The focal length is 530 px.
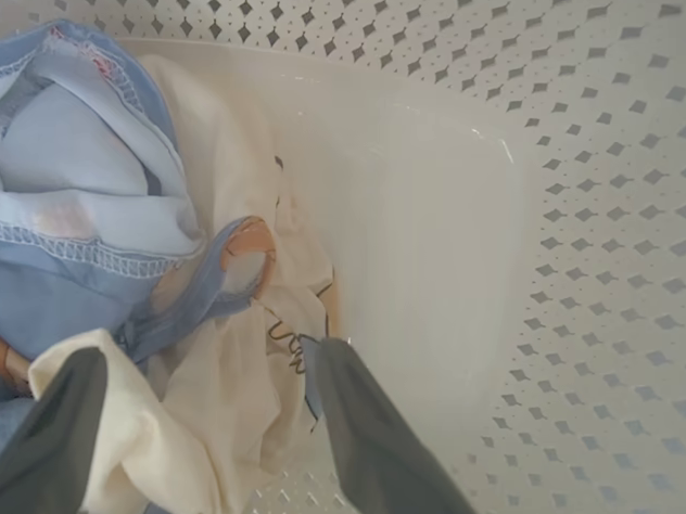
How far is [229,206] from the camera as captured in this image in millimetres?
169

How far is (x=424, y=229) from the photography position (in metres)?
0.248

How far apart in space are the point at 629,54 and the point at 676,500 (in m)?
0.133

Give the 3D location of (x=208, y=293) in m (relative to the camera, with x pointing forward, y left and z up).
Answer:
(0.173, 0.044, -0.012)

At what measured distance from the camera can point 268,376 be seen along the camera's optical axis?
0.669ft

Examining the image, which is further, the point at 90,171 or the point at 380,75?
the point at 380,75

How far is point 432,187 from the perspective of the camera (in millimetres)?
246

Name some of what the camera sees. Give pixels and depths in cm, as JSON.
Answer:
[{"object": "cream cloth", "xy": [207, 425], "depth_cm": 15.0}, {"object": "light blue bear-print garment", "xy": [43, 208], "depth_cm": 14.2}]

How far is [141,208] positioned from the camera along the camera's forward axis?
153 millimetres

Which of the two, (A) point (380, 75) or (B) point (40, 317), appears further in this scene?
(A) point (380, 75)

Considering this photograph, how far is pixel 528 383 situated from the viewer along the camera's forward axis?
238mm

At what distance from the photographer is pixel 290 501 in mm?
210

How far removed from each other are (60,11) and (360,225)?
146mm

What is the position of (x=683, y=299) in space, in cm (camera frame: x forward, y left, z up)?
(18.7, -10.3, -1.3)

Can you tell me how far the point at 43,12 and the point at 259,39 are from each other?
8.0cm

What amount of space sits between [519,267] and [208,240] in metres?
0.142

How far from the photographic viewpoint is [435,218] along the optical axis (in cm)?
24.8
